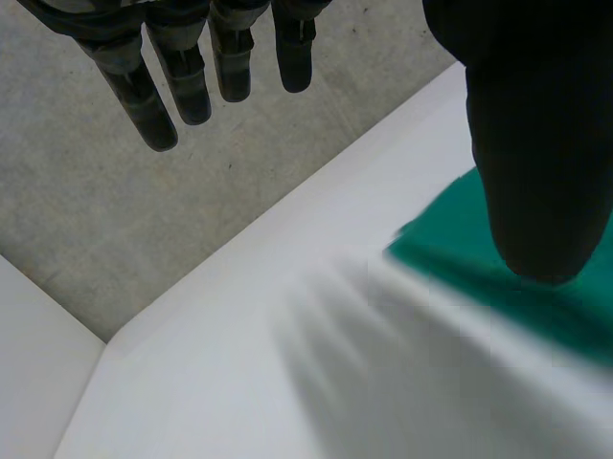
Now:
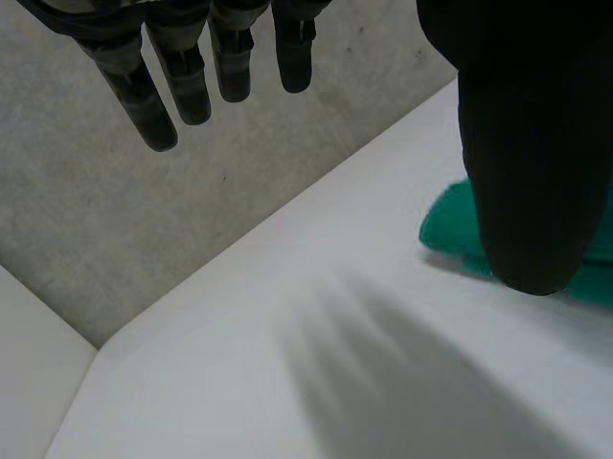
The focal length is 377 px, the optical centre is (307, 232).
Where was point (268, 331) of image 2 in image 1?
[289, 307]
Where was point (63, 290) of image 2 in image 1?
[69, 283]
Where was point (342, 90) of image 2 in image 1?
[348, 71]
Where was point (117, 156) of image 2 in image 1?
[120, 143]
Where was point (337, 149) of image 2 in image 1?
[344, 132]
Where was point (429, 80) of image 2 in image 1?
[435, 60]
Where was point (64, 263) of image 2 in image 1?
[69, 255]
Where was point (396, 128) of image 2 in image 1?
[403, 109]
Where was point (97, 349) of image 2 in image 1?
[105, 343]
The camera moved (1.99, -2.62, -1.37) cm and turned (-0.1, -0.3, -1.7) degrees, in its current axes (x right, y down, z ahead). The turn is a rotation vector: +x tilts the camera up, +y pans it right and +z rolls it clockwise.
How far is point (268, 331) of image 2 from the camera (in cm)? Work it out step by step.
Match in image 1: (289, 307)
Lens distortion: small
With the camera's turn undone = (289, 307) rotated by (0.1, 0.3, 1.7) degrees = (289, 306)
Parallax in y = 306 - 331 = -25 px
Pixels from centre = 306 - 232 = 74 px
Depth = (focal length * move down - pixels from centre * move ahead) / parallax = (377 * (-2.62) - 74 * (-1.37)) / (-25) = (-987.74 - (-101.38)) / (-25) = -886.36 / (-25) = 35.5 cm
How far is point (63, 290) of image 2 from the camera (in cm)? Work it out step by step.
Match in image 1: (69, 283)
Lens distortion: small
With the camera's turn undone = (69, 283) rotated by (0.1, 0.3, 1.7) degrees = (70, 275)
Parallax in y = 275 - 290 = -15 px
Pixels from centre = 275 - 232 = 43 px
Depth = (focal length * move down - pixels from centre * move ahead) / parallax = (377 * (-2.62) - 43 * (-1.37)) / (-15) = (-987.74 - (-58.91)) / (-15) = -928.83 / (-15) = 61.9 cm
